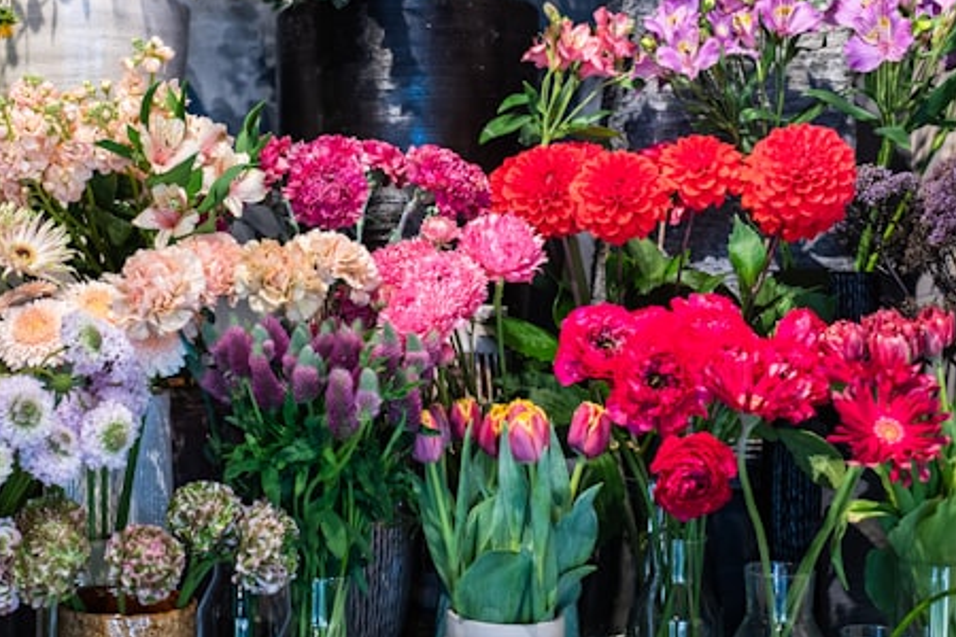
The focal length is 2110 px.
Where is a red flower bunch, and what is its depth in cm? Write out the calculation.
Location: (755, 383)
Endpoints: (555, 374), (937, 391)
Apparent size = √((937 - 555)² + (391 - 374)²) = 382 px
Real size ≈ 30.0 cm
Depth = focal length × real size / apparent size = 2110 × 30.0 / 382 = 165.7 cm
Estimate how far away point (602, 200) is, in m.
1.840
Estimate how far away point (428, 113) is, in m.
2.307
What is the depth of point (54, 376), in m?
1.644
